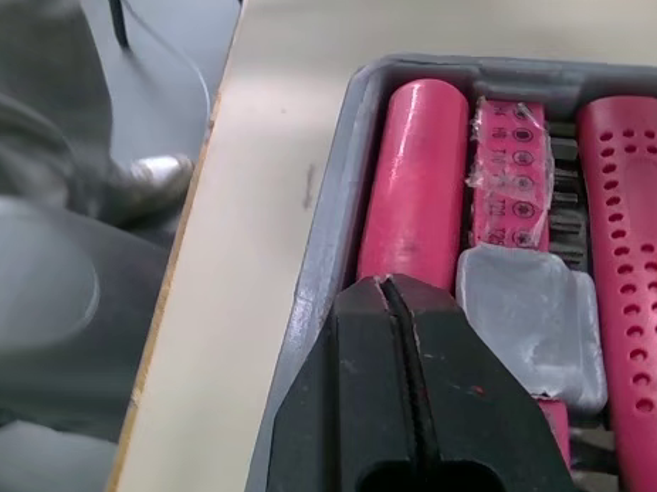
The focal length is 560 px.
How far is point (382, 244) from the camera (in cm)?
10.9
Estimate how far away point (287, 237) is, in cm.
12.5
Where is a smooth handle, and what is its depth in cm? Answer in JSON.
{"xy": [413, 179], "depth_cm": 11.5}
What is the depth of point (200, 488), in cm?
9.8
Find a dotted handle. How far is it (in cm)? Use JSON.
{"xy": [653, 322], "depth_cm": 9.8}
